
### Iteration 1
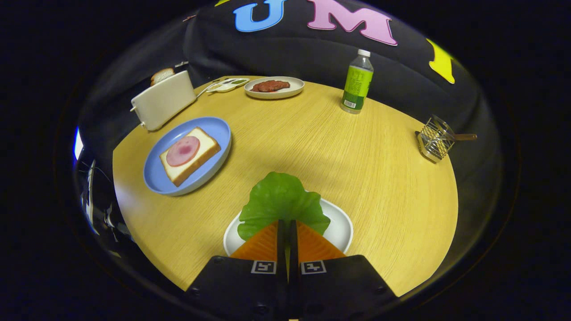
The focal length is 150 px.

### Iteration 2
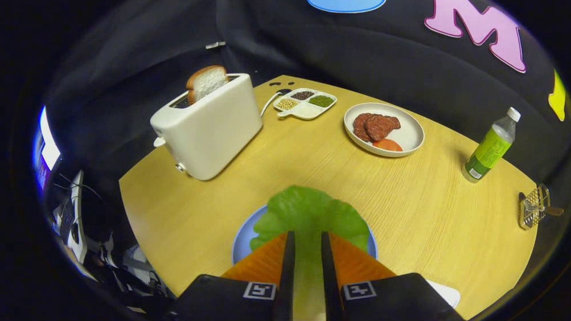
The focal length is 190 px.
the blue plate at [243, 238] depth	24 cm.
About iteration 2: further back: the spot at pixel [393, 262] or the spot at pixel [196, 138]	The spot at pixel [196, 138].
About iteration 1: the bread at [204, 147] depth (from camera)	23 cm.
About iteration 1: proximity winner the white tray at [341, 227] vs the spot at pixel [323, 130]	The white tray at [341, 227].
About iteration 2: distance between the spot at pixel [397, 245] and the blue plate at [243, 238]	24 cm.
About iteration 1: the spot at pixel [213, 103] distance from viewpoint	41 cm.
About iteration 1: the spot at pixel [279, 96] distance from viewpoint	38 cm.
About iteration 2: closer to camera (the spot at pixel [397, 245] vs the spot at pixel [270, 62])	The spot at pixel [397, 245].
